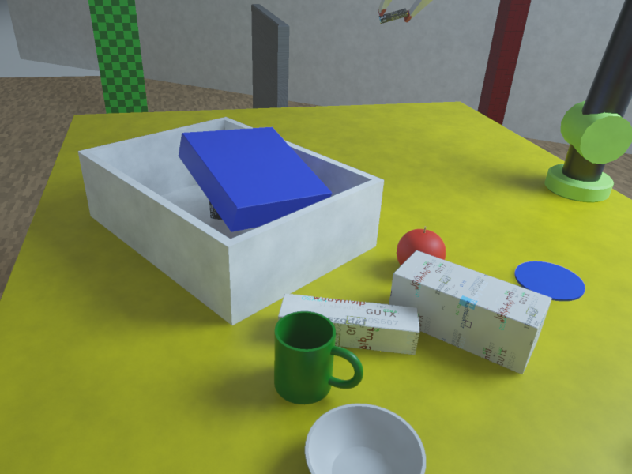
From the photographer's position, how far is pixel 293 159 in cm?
83.1

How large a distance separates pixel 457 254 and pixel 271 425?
451 millimetres

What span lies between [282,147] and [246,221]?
18.1 cm

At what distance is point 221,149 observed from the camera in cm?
79.2

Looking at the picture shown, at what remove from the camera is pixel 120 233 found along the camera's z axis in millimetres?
842

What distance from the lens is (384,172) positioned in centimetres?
114.0

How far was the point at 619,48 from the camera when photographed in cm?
93.9

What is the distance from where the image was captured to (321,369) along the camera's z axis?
0.55 m

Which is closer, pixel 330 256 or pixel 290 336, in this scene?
pixel 290 336

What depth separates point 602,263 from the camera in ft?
2.80

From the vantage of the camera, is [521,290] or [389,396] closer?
[389,396]

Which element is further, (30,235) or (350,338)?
(30,235)

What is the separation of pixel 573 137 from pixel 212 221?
721 mm

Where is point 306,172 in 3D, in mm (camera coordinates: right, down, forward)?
(-14, -101, 814)

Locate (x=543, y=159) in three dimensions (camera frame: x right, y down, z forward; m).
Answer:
(0.548, -0.188, 1.255)

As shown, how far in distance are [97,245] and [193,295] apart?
216mm

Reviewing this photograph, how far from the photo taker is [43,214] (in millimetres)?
910

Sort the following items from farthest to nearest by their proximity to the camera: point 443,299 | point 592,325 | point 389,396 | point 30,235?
point 30,235, point 592,325, point 443,299, point 389,396

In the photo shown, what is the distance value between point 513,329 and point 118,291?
1.719 feet

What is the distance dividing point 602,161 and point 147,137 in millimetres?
864

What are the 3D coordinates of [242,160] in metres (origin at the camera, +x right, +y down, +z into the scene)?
(-0.110, -0.115, 0.786)

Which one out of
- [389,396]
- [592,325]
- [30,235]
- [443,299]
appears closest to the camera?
[389,396]

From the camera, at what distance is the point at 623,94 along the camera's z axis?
96.6 cm
